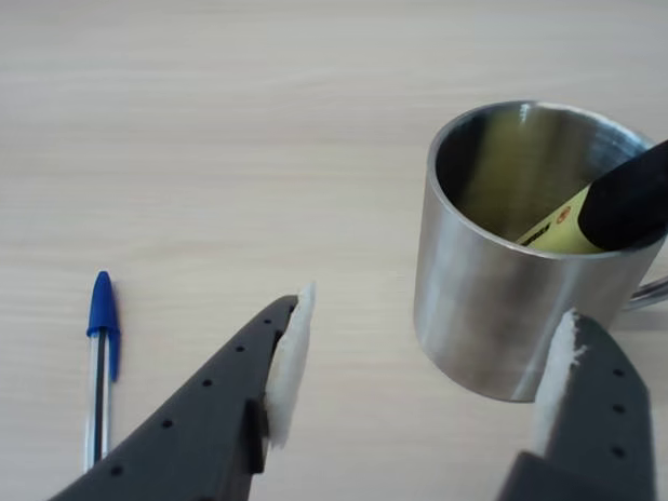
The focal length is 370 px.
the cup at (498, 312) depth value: 16.3 centimeters
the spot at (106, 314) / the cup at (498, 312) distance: 21.3 centimeters
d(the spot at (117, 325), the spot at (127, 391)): 4.1 centimeters
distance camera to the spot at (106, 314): 21.5 centimeters
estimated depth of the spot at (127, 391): 19.8 centimeters
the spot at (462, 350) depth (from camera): 19.0 centimeters
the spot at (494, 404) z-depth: 20.5 centimeters
